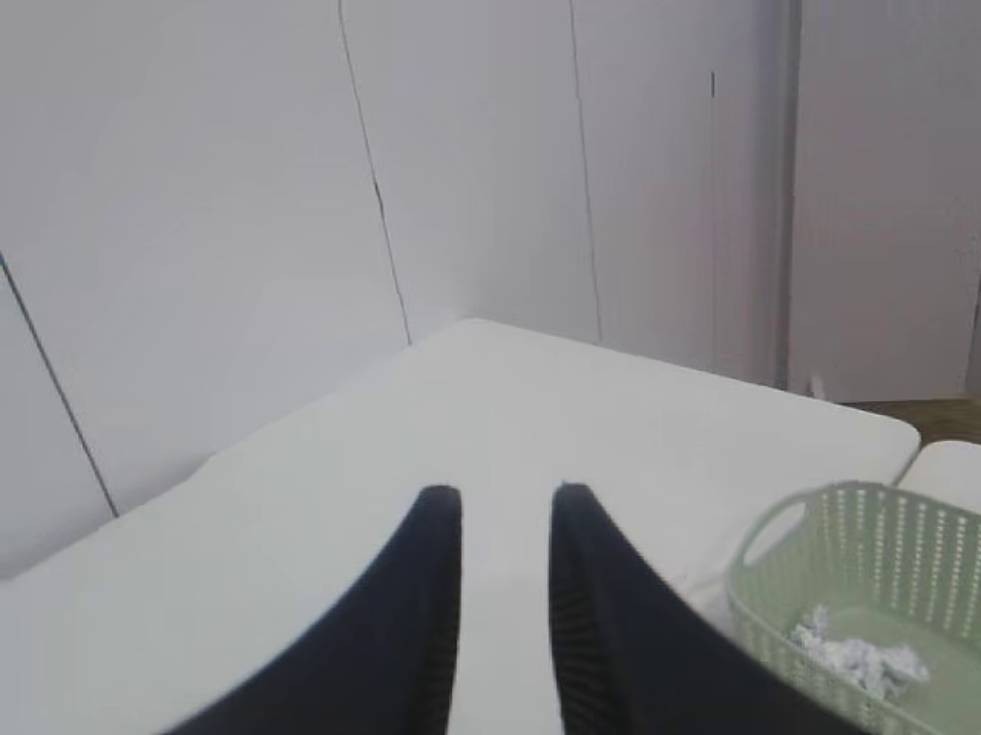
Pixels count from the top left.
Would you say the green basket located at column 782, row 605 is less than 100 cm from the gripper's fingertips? Yep.
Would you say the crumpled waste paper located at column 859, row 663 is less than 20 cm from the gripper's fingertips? Nope.
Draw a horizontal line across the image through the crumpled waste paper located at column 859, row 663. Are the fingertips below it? Nope.
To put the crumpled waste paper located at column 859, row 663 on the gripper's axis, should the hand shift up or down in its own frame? Down.
